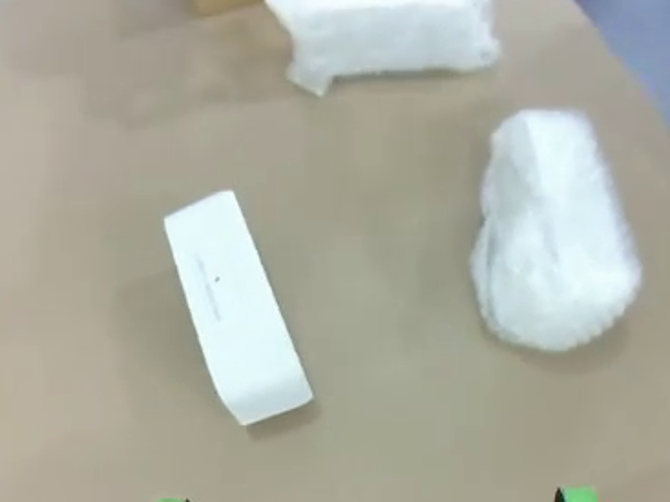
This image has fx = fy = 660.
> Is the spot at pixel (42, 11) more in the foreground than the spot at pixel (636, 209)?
No
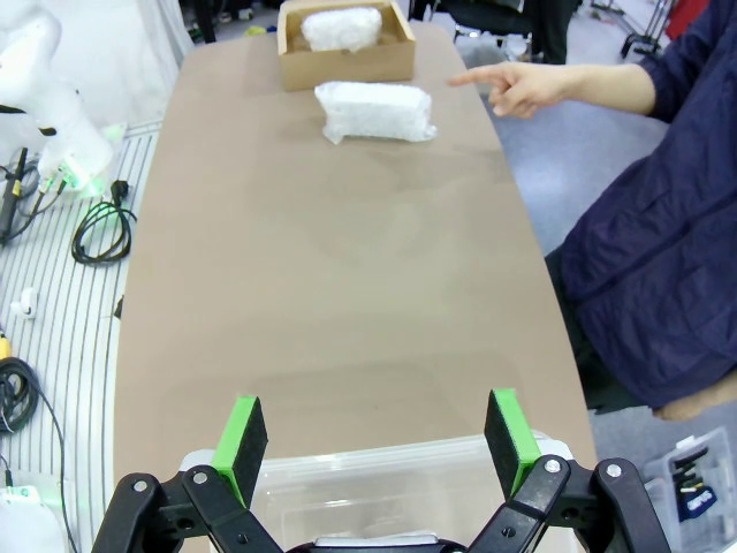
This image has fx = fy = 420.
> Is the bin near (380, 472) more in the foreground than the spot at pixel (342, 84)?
Yes
